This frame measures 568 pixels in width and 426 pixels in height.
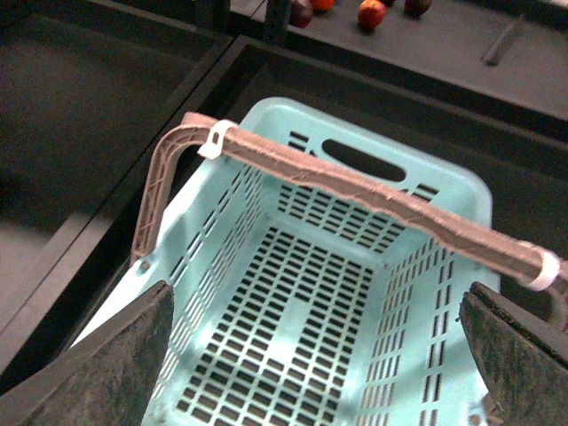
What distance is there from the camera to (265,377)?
0.414 m

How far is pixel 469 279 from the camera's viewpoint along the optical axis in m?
0.329

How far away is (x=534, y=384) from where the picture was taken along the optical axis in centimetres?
7.5

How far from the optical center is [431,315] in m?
0.359

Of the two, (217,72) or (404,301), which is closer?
(404,301)

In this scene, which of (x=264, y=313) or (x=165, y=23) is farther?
(x=165, y=23)

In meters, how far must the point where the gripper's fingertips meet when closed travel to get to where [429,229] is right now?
0.128

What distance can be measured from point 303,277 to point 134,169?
0.913ft

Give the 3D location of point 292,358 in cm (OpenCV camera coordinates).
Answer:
(1.0, 17.3, 43.1)

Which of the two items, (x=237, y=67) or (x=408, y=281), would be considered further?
(x=237, y=67)

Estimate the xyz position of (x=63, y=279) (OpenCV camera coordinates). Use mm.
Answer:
(-239, 67, 381)

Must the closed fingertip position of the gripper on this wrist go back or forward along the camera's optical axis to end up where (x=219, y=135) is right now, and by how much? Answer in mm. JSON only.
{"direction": "forward", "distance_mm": 115}

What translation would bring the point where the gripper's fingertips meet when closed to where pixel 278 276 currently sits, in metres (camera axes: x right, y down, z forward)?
(-0.017, 0.061, 0.391)

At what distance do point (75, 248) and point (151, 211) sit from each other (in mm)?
219

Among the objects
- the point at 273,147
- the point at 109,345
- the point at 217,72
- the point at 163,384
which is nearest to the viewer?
the point at 109,345

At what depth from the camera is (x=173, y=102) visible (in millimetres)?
588

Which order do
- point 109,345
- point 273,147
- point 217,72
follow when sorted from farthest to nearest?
point 217,72 → point 273,147 → point 109,345

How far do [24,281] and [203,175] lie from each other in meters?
0.237

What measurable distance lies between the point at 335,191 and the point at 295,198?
0.976 feet

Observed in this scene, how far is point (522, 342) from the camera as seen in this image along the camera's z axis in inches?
3.03

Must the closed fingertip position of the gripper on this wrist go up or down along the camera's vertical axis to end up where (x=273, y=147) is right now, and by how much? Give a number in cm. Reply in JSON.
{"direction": "up", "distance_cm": 6.3}

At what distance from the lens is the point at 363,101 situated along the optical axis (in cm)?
72.9

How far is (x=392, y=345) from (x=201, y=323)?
0.736 feet

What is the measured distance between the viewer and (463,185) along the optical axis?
39.4 cm

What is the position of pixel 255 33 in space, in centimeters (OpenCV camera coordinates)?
(-6.8, -43.2, 82.8)

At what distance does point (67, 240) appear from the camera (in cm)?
41.0

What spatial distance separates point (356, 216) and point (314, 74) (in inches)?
14.68
